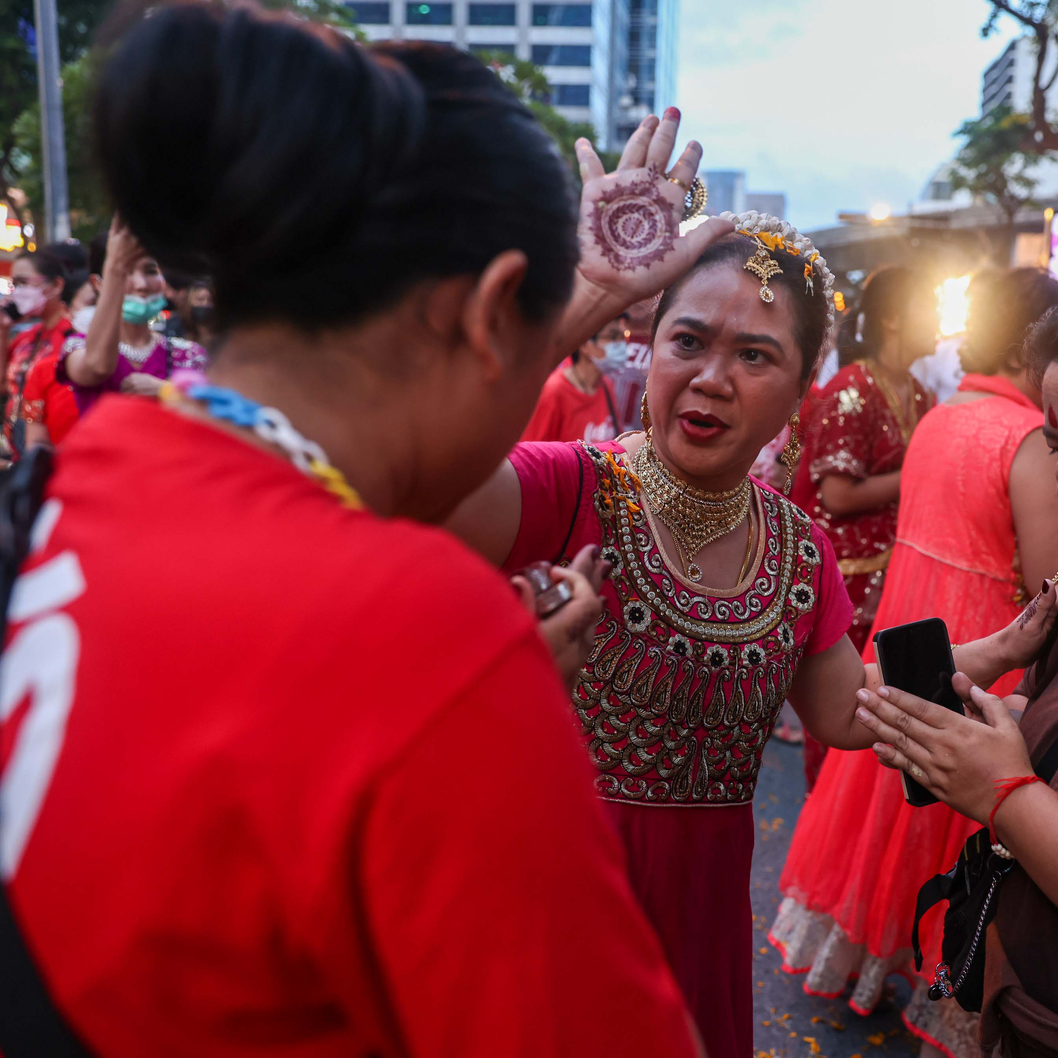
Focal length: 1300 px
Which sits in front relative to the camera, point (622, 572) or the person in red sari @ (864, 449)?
point (622, 572)
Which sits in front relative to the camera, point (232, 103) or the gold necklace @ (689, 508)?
point (232, 103)
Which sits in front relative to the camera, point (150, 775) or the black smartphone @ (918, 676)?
point (150, 775)
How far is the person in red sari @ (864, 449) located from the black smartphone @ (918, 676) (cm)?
119.5
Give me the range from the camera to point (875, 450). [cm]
226.7
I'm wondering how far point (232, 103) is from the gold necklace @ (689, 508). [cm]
62.5
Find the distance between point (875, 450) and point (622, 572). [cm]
126.4
